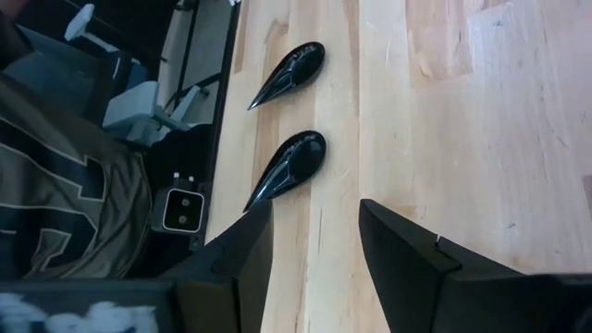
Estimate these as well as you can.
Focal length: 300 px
longest dimension the glossy black teardrop plate at (294, 165)
Answer:
about 96 millimeters
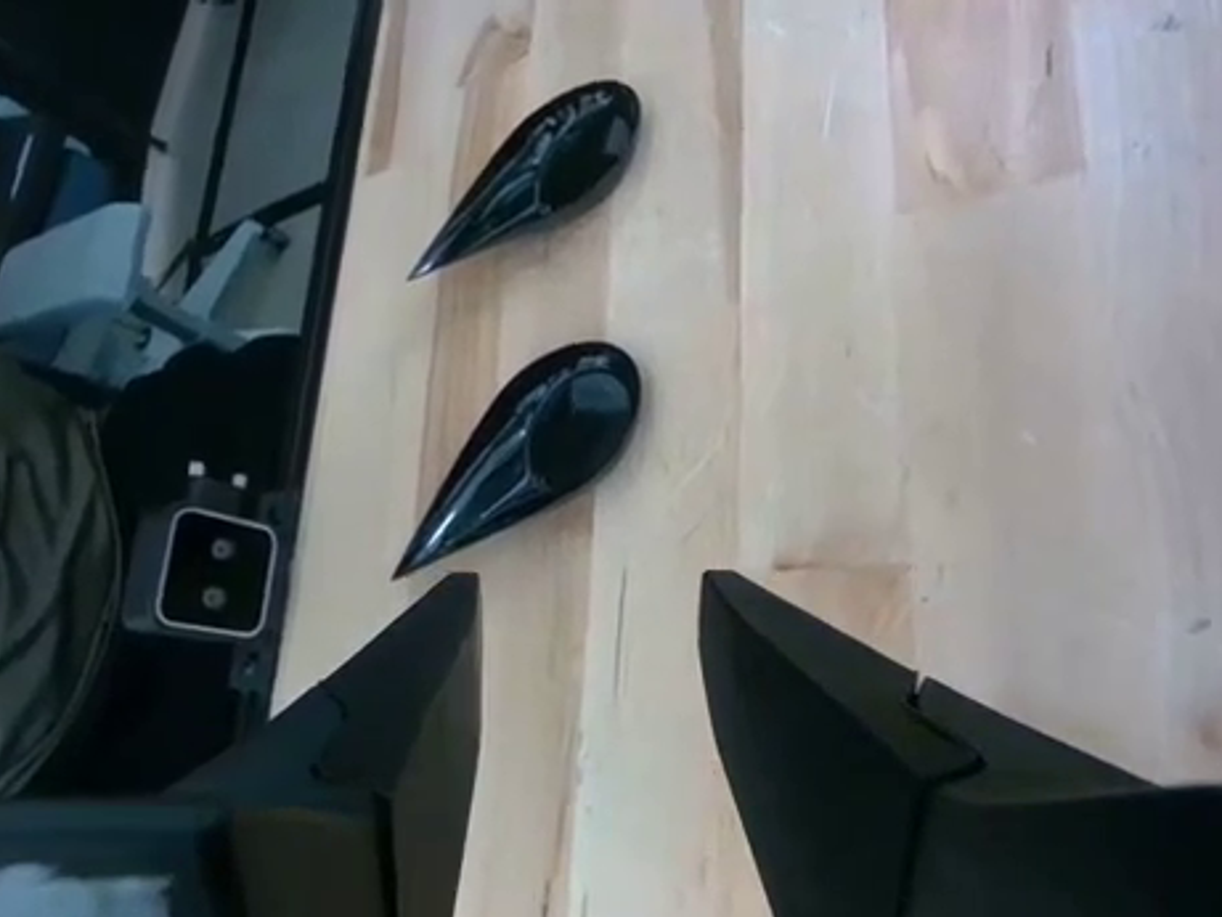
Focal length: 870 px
longest dimension the glossy black teardrop dish at (552, 433)
Answer:
about 92 millimeters
